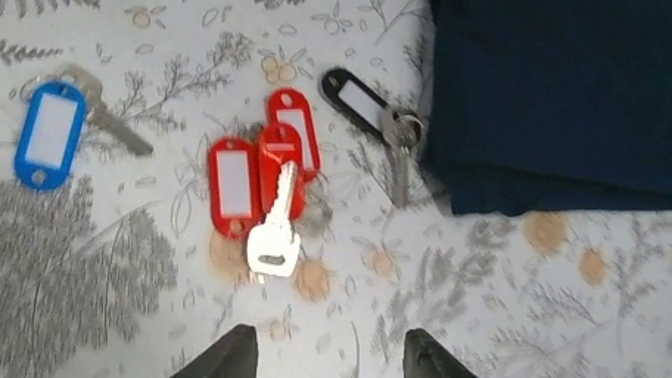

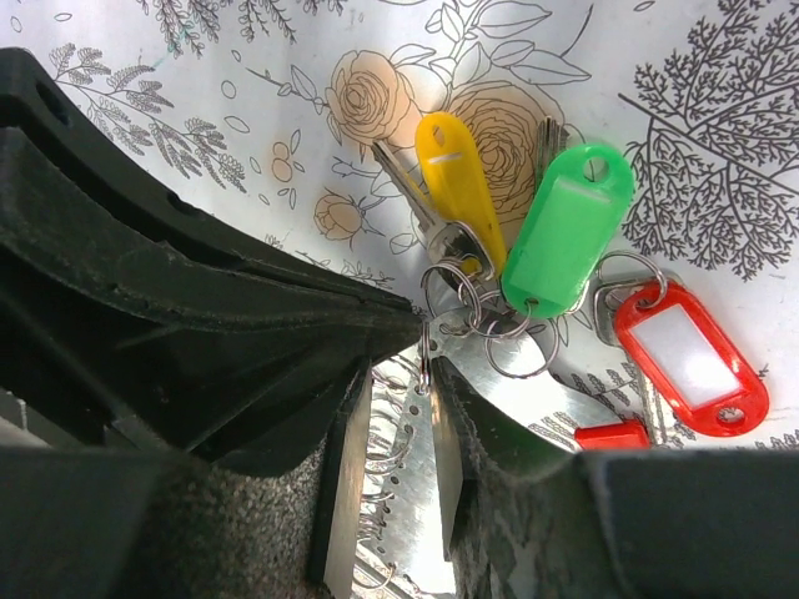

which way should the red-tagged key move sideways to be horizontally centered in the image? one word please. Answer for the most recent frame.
left
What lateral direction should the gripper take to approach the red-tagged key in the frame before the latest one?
left
